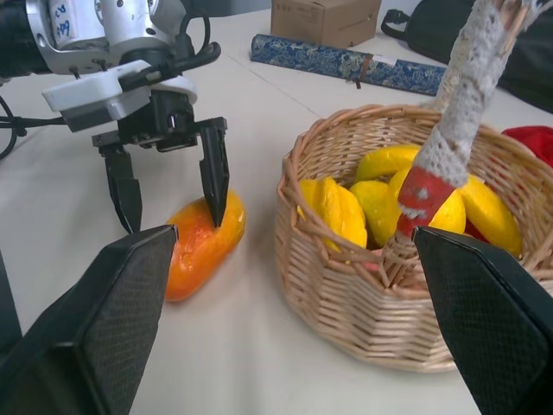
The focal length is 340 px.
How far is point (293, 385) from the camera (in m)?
0.231
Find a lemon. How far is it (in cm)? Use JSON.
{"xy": [488, 213], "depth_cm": 26.3}
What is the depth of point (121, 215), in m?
0.275
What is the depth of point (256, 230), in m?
0.327
